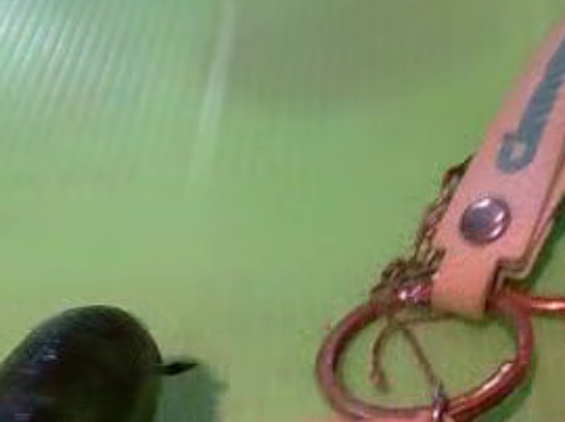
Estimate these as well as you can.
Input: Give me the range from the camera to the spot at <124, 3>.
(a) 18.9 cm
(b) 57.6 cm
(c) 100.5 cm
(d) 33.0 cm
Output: (a)
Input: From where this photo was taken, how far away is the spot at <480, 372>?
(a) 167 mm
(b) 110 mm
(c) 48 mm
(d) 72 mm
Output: (b)
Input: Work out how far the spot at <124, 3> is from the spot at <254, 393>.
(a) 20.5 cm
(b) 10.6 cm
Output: (b)
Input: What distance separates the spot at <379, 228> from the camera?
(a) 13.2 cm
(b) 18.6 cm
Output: (a)
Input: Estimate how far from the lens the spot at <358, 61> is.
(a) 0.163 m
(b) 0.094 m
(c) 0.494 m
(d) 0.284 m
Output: (a)
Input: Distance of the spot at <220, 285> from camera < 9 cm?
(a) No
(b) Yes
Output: (a)
